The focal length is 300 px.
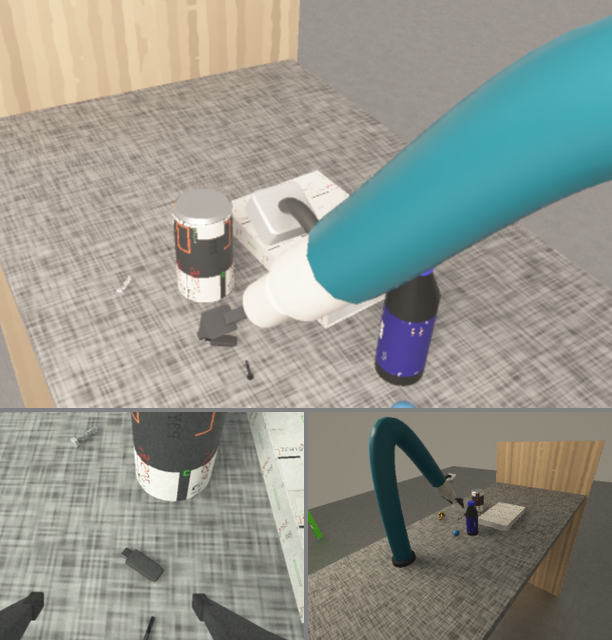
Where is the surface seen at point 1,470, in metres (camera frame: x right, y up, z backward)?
(-0.144, 0.053, -0.281)

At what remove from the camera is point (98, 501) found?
0.263m

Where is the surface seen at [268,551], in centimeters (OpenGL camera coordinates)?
(9.0, -2.0, -23.8)

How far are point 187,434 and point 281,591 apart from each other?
0.130 m

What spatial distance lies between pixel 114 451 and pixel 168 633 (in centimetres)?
17.5

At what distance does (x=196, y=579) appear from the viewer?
22.8 cm

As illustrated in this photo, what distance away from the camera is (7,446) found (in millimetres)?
296

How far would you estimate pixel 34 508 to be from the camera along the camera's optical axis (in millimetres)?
260

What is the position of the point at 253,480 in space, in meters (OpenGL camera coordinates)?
(0.088, 0.040, -0.272)

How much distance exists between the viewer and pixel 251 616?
214 mm

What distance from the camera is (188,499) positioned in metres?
0.257

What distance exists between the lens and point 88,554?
238mm

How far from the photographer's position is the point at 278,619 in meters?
0.213

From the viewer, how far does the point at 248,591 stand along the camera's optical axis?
223 mm
